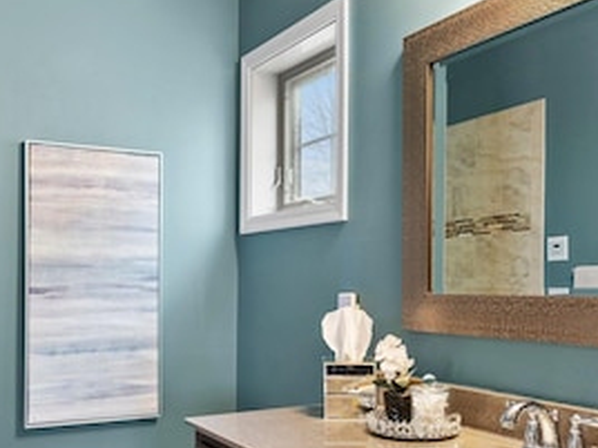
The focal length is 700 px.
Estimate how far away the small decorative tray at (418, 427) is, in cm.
158.4
